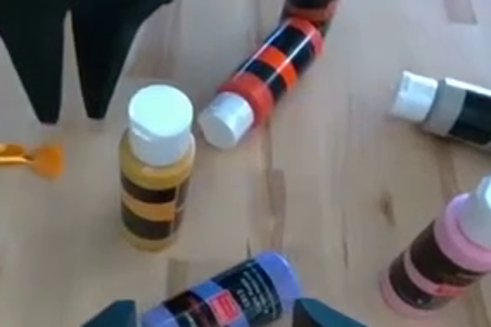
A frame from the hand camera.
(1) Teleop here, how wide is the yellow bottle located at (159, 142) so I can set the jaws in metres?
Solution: 0.031 m or so.
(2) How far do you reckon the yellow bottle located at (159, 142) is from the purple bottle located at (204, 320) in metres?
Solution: 0.085 m
